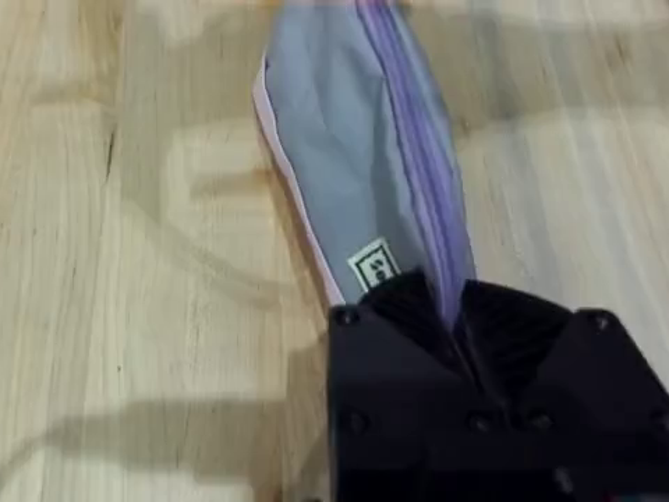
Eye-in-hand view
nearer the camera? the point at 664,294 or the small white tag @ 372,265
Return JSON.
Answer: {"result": "small white tag @ 372,265"}
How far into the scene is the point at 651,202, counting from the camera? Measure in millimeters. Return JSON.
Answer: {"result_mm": 320}
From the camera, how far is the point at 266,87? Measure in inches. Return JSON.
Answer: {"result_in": 10}
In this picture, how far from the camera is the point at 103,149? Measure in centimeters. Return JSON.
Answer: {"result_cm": 28}
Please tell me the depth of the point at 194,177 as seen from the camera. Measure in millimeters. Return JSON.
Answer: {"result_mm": 284}
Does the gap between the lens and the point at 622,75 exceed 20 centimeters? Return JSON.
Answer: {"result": true}
